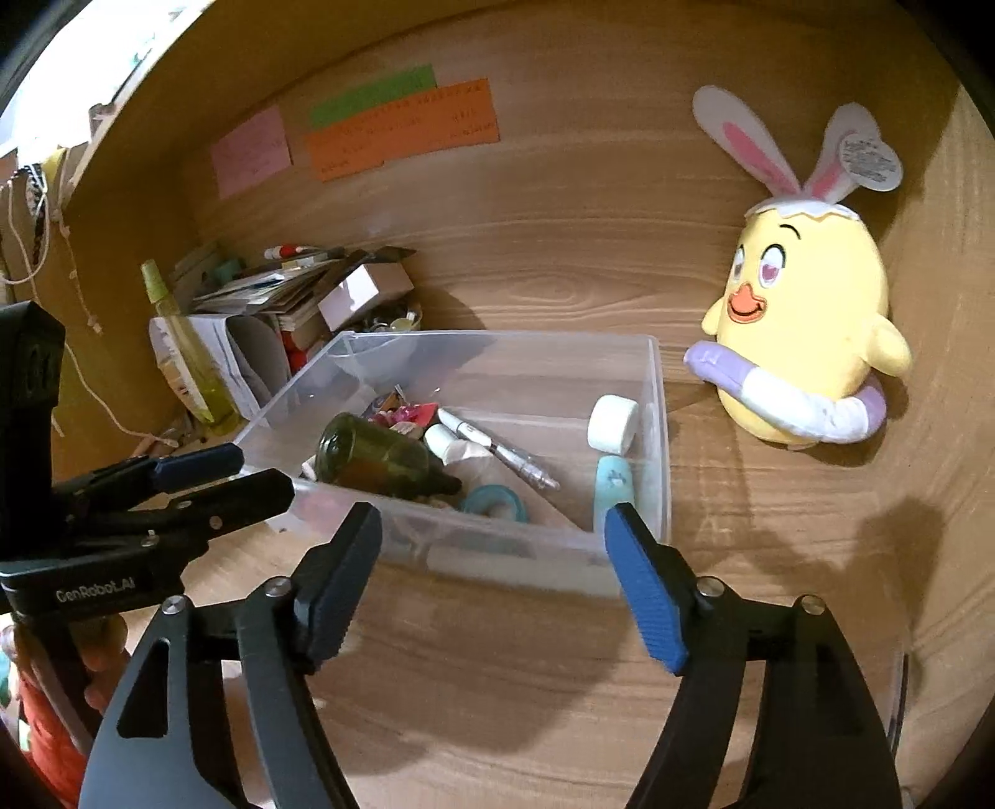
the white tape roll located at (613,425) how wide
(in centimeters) 3.3 cm or so.
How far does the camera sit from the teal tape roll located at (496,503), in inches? Estimated at 8.6 in.
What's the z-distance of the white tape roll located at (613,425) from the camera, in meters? About 0.240 m from the camera.
